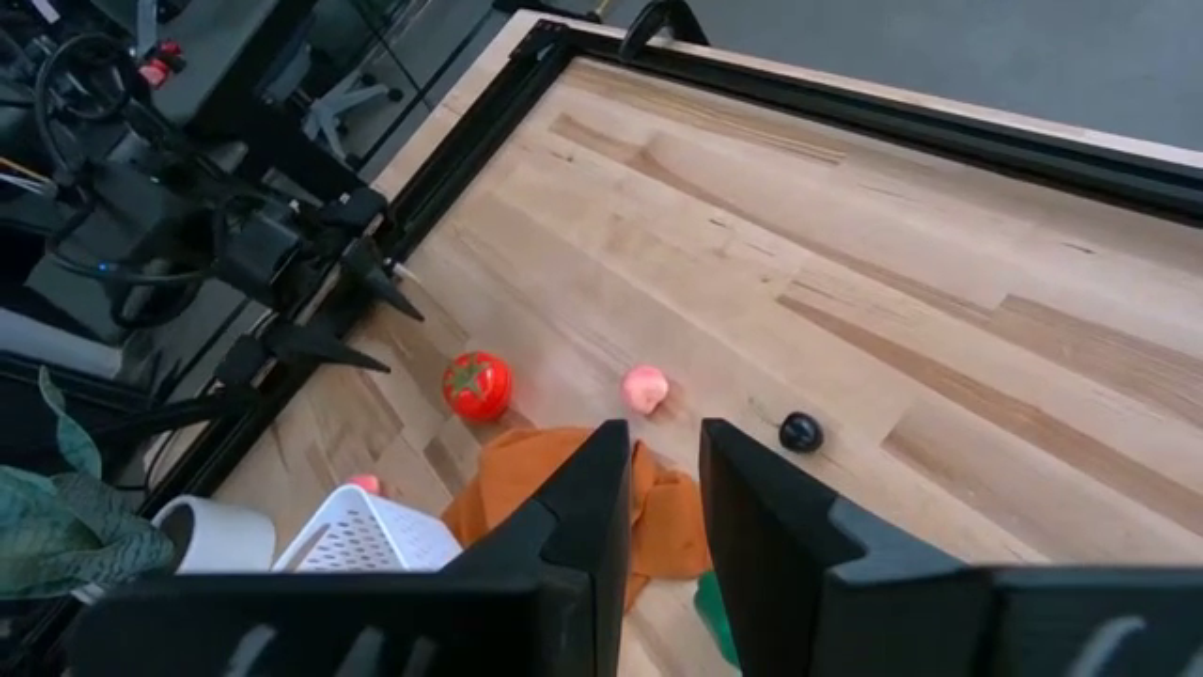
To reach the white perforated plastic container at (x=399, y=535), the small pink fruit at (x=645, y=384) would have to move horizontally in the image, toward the left.
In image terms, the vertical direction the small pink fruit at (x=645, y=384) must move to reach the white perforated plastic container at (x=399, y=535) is down.
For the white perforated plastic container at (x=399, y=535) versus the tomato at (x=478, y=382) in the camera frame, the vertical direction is down.
